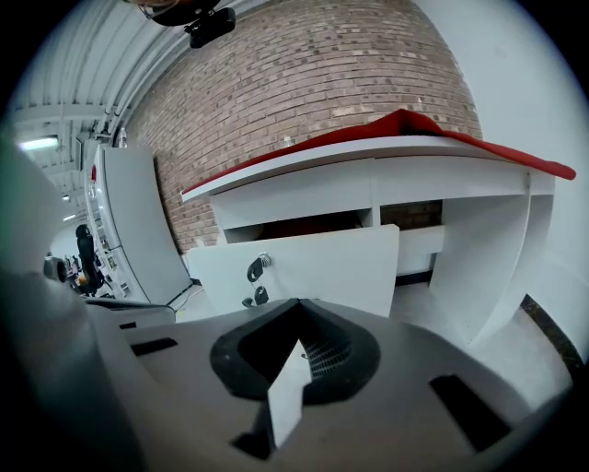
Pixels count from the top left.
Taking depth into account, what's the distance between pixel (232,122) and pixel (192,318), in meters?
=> Just about 1.442 m.
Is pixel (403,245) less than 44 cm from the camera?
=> no
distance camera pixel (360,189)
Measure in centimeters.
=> About 20.2 cm from the camera.
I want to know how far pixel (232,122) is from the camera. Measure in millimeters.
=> Estimated at 722 mm.
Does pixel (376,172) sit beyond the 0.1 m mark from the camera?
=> yes
